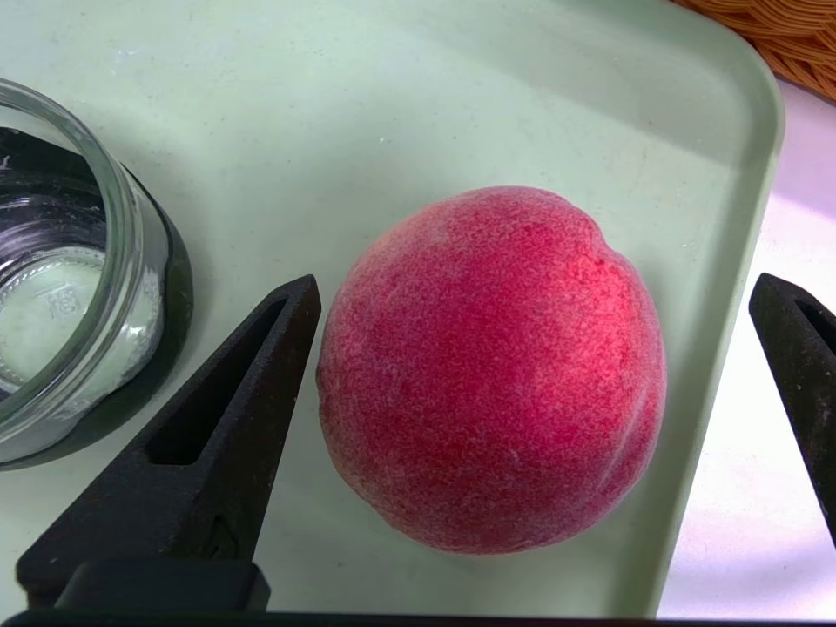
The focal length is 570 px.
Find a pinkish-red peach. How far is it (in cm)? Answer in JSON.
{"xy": [493, 364], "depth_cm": 8.5}
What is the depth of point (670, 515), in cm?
15.1
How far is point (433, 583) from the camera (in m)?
0.140
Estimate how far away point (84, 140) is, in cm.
10.9
